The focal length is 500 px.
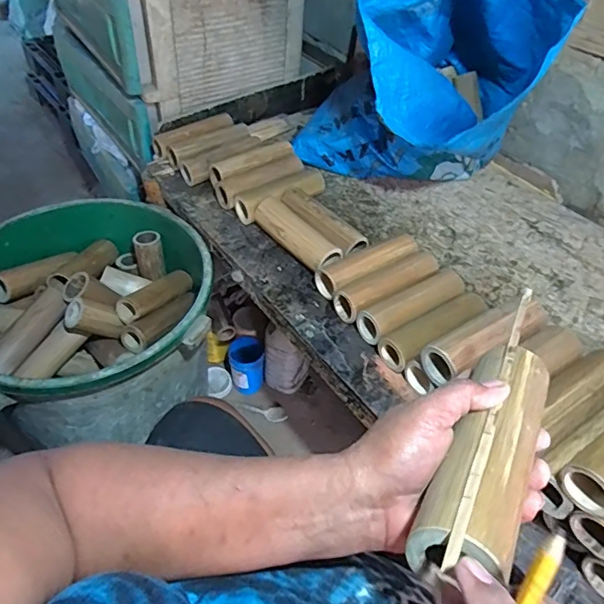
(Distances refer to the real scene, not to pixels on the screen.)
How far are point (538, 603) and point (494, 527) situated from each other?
5.4cm

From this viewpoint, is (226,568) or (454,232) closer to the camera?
(226,568)

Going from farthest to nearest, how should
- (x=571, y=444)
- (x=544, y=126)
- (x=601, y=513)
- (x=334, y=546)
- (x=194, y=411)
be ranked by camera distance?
(x=544, y=126) → (x=194, y=411) → (x=571, y=444) → (x=601, y=513) → (x=334, y=546)

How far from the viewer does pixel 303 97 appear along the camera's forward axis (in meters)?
1.228

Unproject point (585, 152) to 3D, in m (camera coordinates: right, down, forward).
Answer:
(0.560, -0.298, 1.004)

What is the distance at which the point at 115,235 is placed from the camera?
1.031 metres

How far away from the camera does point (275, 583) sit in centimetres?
33.2

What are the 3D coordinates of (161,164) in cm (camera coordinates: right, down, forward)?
(-30.2, -29.6, 105.0)

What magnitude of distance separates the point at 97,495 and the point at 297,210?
2.136 ft

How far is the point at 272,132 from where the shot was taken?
3.750 ft

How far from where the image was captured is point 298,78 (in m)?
1.198

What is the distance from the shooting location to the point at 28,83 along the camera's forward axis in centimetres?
237.8

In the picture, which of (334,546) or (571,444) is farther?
(571,444)

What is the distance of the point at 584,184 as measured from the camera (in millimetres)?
1022

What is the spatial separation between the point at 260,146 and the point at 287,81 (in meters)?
0.258

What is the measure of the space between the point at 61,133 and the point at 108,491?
206.9 cm

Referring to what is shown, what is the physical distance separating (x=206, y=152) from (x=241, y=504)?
0.828 metres

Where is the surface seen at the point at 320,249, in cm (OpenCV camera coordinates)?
(3.0, -9.0, 84.4)

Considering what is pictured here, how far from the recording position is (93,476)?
13.39 inches

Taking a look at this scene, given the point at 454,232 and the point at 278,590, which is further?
the point at 454,232

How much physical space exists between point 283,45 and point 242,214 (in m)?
0.474

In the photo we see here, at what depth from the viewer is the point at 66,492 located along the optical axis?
335 millimetres

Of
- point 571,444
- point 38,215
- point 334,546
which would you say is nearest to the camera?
point 334,546
